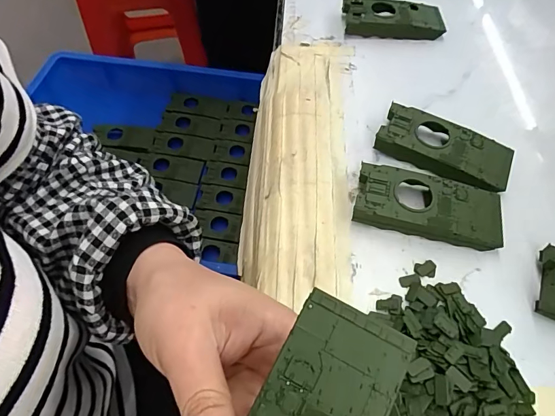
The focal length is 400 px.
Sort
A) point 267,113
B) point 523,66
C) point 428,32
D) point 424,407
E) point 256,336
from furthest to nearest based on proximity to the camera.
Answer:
1. point 523,66
2. point 428,32
3. point 267,113
4. point 424,407
5. point 256,336

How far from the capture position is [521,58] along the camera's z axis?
2.137ft

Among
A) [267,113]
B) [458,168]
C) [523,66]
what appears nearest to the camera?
[458,168]

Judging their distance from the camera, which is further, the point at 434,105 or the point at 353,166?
the point at 434,105

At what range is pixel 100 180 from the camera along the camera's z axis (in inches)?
12.20

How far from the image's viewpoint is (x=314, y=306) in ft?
0.53

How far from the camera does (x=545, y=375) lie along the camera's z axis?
233 mm

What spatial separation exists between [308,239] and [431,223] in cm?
8.5

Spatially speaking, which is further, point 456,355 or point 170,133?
point 170,133

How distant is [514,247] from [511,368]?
0.08 m

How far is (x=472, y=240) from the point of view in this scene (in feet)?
0.89

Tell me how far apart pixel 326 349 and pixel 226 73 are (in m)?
0.62

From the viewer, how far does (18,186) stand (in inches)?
11.56

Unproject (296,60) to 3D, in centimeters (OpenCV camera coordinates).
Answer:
(2.0, -14.6, 39.1)

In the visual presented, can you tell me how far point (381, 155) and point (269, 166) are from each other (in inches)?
3.64

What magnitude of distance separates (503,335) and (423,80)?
9.44 inches

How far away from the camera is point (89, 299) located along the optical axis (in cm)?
23.7

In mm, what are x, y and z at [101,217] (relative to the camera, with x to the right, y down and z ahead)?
(-101, 5, 237)

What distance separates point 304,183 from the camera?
0.30 metres

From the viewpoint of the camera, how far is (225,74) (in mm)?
698

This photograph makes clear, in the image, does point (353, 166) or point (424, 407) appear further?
point (353, 166)

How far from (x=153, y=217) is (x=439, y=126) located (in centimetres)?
23.5

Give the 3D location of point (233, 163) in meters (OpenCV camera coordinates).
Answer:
(-0.071, -0.074, 0.664)
